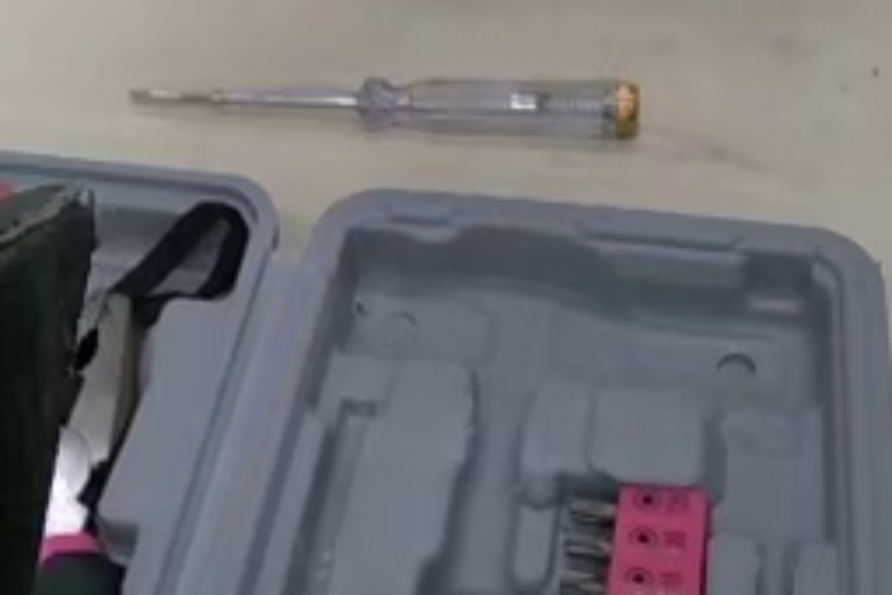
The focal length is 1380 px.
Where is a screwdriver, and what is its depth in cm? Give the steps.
Position in the image: (596, 110)
Opposite edges: (138, 103), (638, 110)
Apparent size = sqrt((638 - 138)^2 + (110 - 103)^2) = 500 px
Real size: about 12.6 cm
Depth = focal length * real size / apparent size = 1380 * 12.6 / 500 = 34.8 cm
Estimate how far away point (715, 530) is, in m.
0.249
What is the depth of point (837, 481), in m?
0.251
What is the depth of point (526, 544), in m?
0.248
